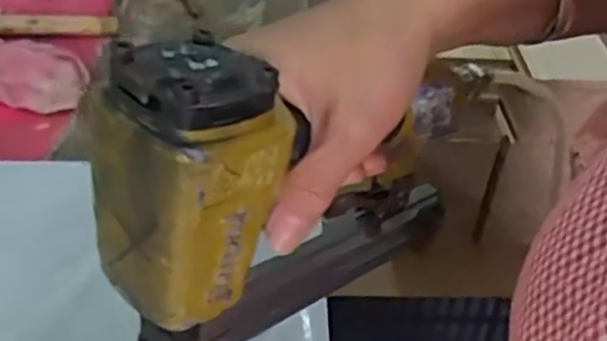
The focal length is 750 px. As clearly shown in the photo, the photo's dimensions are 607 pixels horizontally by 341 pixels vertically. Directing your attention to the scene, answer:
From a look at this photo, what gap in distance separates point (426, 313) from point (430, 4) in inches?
25.85

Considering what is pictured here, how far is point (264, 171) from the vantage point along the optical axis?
279 millimetres

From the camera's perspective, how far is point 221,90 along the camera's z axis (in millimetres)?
259

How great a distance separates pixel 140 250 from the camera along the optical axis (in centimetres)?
27.9

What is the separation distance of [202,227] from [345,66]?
0.284 feet

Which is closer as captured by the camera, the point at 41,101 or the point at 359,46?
the point at 359,46

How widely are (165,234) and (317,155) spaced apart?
0.07 metres

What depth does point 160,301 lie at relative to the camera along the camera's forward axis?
28.5 centimetres

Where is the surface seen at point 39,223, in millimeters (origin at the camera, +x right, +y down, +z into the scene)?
(-175, 35, 511)

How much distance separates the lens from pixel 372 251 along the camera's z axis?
419mm

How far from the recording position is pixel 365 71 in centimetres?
30.1

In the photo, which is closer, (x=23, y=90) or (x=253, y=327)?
(x=253, y=327)

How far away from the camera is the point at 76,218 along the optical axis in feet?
1.71

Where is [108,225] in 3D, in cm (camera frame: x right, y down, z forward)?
(-7.4, 2.1, 29.2)

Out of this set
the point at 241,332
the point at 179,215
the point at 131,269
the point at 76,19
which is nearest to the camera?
the point at 179,215

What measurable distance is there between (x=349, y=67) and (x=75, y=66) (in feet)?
1.41

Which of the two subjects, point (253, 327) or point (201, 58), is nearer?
point (201, 58)

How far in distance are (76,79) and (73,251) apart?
0.21 meters

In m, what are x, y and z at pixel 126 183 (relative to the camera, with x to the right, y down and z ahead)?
(-0.063, 0.005, 0.271)

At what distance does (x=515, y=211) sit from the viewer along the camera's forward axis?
890 mm

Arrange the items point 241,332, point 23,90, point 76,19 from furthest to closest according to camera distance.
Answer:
point 76,19 → point 23,90 → point 241,332

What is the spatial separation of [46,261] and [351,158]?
0.891 feet

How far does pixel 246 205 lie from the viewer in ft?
0.92
